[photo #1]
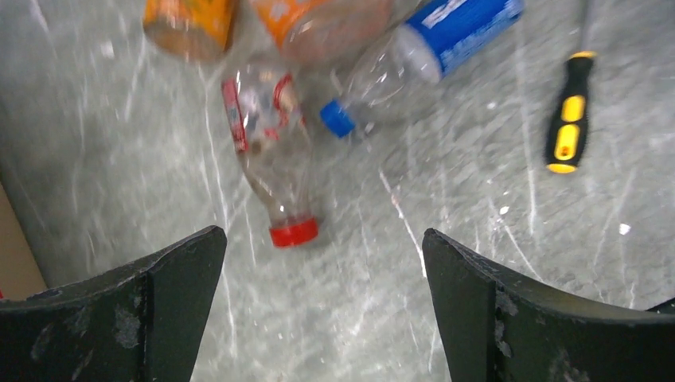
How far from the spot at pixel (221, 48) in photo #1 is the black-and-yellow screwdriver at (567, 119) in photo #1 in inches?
about 12 in

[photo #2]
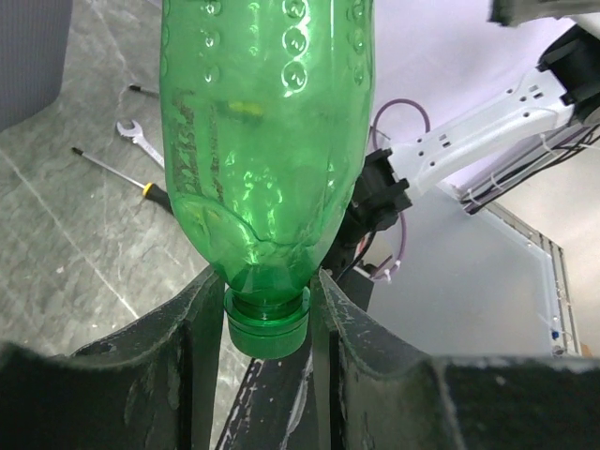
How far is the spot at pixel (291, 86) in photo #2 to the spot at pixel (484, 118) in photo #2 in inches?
about 17 in

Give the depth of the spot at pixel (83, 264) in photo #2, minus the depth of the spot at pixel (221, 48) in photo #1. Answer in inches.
5 in

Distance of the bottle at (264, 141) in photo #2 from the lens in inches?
about 4 in

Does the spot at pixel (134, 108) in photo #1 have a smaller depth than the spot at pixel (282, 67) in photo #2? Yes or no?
no

